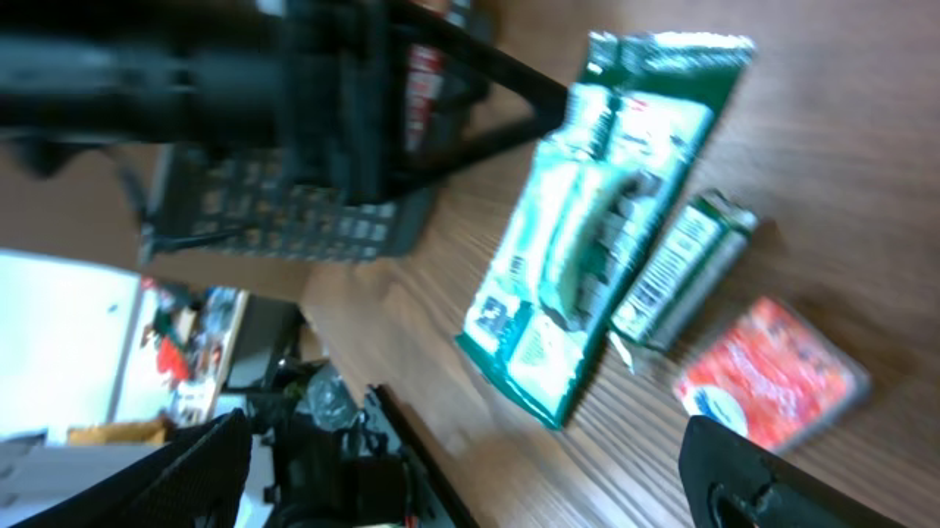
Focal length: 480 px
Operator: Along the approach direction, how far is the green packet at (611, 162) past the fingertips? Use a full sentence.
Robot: For the fingertips to be even with the green packet at (611, 162), the arm must advance 28.0cm.
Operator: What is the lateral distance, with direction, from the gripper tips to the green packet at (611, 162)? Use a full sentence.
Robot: The side offset from the fingertips to the green packet at (611, 162) works out to 10.6cm right.
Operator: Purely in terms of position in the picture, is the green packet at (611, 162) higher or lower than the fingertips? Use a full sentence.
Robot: In the picture, the green packet at (611, 162) appears higher than the fingertips.
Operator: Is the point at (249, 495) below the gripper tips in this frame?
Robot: Yes.
